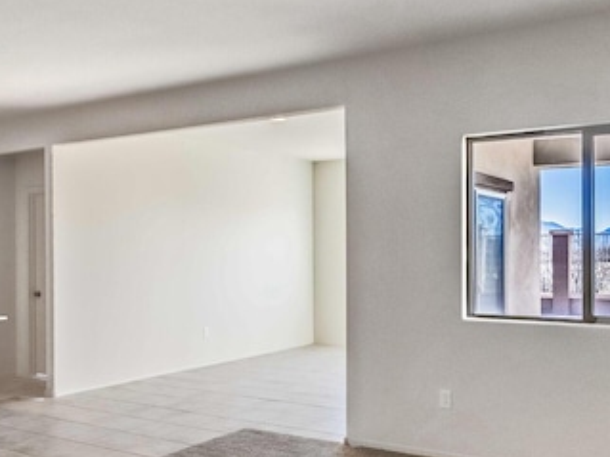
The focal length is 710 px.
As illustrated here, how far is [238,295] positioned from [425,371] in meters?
4.89

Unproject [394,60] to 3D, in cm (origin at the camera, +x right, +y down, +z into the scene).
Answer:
(60, -111, 479)

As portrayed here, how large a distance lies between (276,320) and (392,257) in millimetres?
5358

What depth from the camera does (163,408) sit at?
6.20 meters

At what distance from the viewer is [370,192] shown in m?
4.89

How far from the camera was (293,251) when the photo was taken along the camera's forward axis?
1037 centimetres

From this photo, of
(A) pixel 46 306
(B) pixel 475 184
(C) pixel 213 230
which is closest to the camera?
(B) pixel 475 184

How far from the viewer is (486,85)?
14.6 ft

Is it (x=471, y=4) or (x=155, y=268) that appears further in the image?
(x=155, y=268)

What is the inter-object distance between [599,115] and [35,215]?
6.05 metres

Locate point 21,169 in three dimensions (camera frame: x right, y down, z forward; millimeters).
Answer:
(-3128, -643, 7976)

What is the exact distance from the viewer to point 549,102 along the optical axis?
13.8 ft

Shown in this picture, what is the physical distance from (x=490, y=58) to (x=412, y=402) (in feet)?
7.41

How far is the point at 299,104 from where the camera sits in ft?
17.0

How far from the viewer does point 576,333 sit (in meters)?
4.08

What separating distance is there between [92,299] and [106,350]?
558 millimetres

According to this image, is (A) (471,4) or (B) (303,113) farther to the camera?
(B) (303,113)

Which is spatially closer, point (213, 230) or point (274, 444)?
point (274, 444)

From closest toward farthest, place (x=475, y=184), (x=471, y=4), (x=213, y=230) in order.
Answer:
(x=471, y=4) → (x=475, y=184) → (x=213, y=230)

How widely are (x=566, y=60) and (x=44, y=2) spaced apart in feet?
9.64

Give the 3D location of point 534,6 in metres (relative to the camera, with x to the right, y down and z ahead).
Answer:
(1.26, -1.21, 3.96)

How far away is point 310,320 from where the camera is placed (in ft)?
35.2

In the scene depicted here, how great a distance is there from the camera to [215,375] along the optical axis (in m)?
7.86
